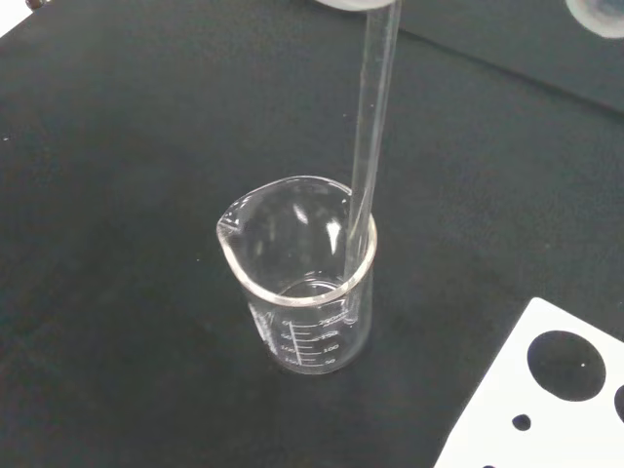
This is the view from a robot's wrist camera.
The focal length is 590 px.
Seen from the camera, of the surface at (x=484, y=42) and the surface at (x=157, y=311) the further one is the surface at (x=484, y=42).
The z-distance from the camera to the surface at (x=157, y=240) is 15.3 in.
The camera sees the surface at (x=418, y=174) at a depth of 16.0 in.
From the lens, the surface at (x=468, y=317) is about 13.6 in away.
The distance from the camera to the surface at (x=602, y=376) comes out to 9.5 in.
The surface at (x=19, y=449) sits 12.6 in from the camera.
